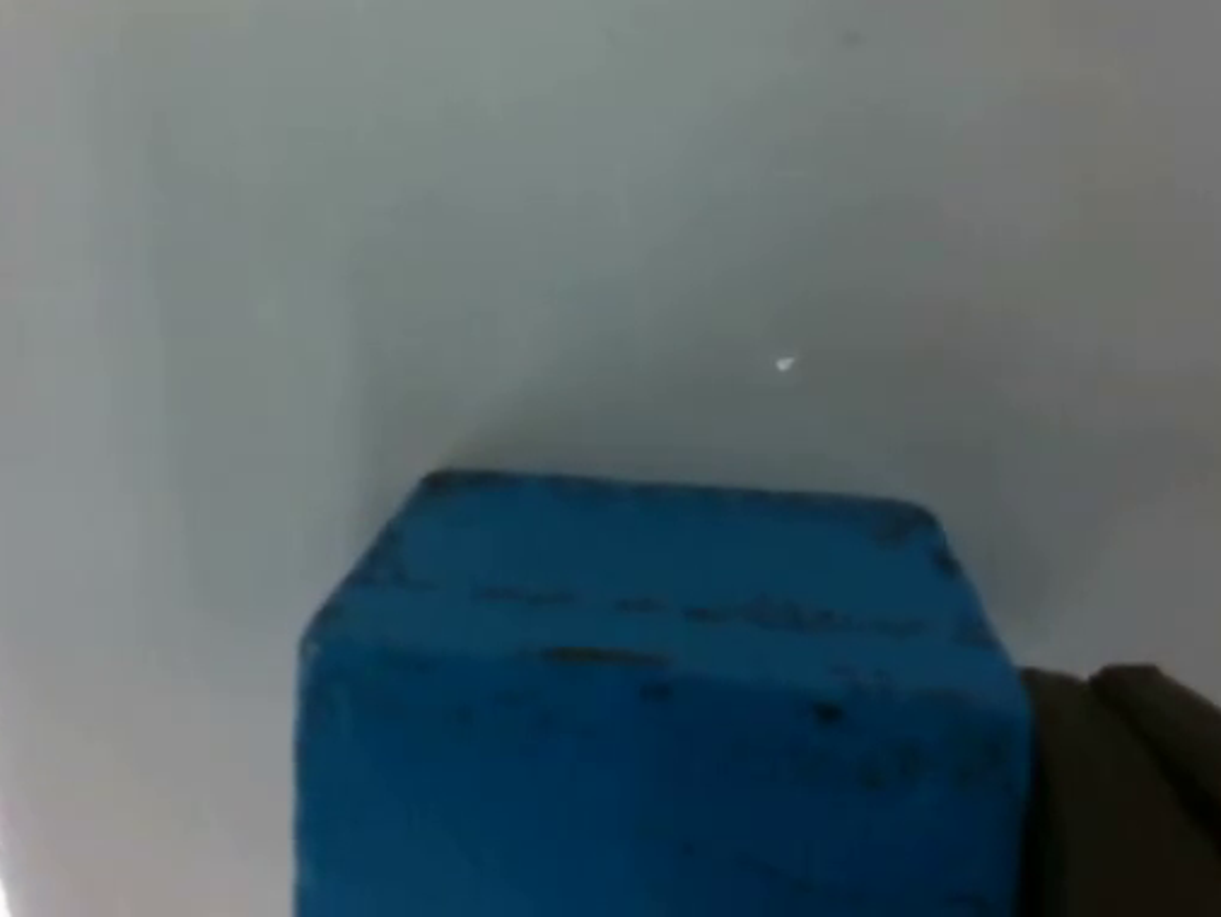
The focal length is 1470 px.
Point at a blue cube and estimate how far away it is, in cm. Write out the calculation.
Position in the image: (592, 698)
Edge pixels: (300, 694), (1021, 694)
Span in the image = 1021 - 300 = 721 px
Real span: about 4.9 cm
Distance = focal length * real span / span in the image = 1470 * 4.9 / 721 = 10.0 cm
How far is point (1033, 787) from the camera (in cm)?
10.0
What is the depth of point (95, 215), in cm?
15.1
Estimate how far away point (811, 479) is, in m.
0.14
